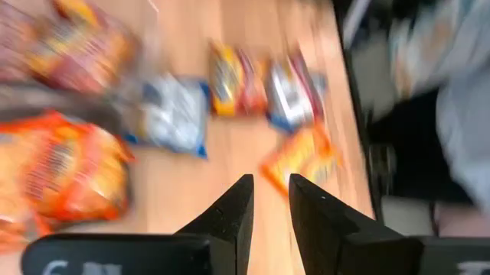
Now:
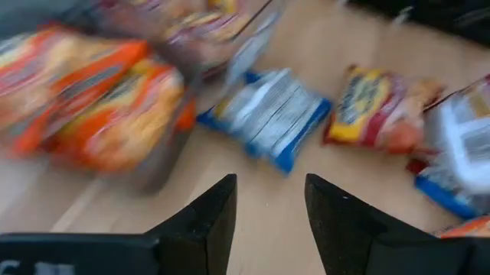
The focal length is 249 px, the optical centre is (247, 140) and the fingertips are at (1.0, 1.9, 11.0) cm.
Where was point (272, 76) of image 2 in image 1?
[167, 91]
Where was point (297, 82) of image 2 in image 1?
[185, 86]
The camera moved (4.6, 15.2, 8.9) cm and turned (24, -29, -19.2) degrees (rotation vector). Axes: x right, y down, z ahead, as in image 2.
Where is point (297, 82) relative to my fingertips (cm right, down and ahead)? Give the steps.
Match in image 1: (185, 86)
Lens distortion: small
Corrected for the turn = (185, 86) rotated by (-24, 29, 19.2) degrees = (317, 197)
Shift in y = 197 - 82 = 115 px
Pixels from centre = 197 - 140 = 57 px
Depth = (focal length * move down - pixels from centre * move ahead) / shift = (249 * 15.2 - 57 * 8.9) / 115 = (3784.8 - 507.3) / 115 = 3277.5 / 115 = 28.5 cm
Right of the camera = (x - centre x) * depth / focal length = (297 - 247) * 28.5 / 249 = 5.7 cm
Down from the camera = (y - centre y) * depth / focal length = (82 - 140) * 28.5 / 249 = -6.6 cm
From the fingertips = (right, down, depth) - fingertips = (5.7, -6.6, 28.5) - (1.0, 1.9, 11.0) = (4.7, -8.5, 17.5) cm
Would the fingertips close on that exact spot? no
